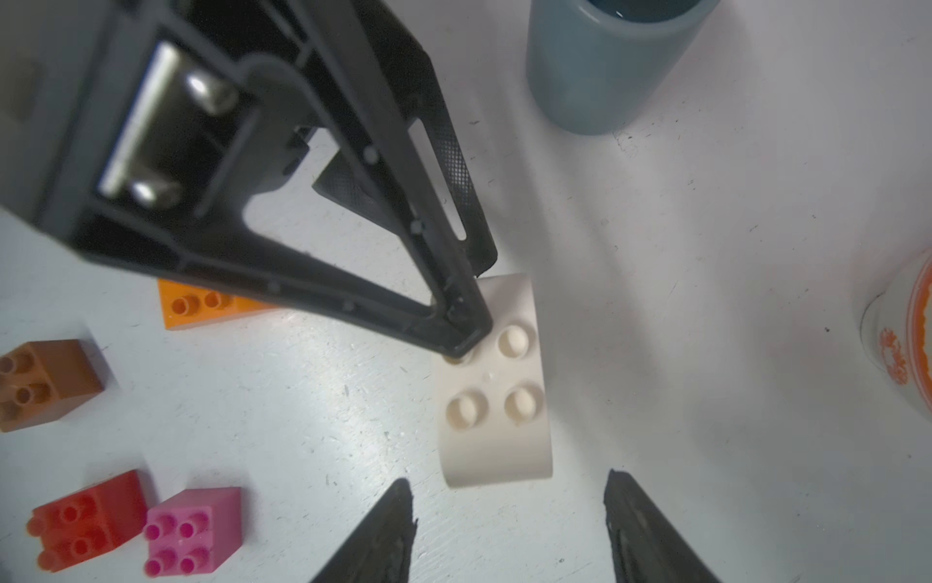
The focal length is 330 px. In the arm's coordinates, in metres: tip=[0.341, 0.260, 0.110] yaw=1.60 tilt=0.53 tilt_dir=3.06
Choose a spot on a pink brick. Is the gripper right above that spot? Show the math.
Pink brick: pixel (192, 531)
Spot straight below the gripper: (494, 480)
Gap right in the image: about -0.145 m
Gap up in the image: about -0.055 m
Image right, in the arm's axes = (cos(yaw), sin(yaw)) = (cos(1.60), sin(1.60)) = (-0.029, 1.000)
Image up, in the arm's axes = (-sin(yaw), cos(yaw)) = (-1.000, -0.029)
Move = gap right * image right + gap up * image up = -0.145 * (-0.029, 1.000) + (-0.055) * (-1.000, -0.029) = (0.059, -0.143) m
Goal = tip + move = (0.341, 0.260) + (0.059, -0.143) = (0.400, 0.117) m
Length of the move = sqrt(0.059^2 + (-0.143)^2) = 0.155 m
Lined up (within 0.02 m)? 0.155 >= 0.02, so no
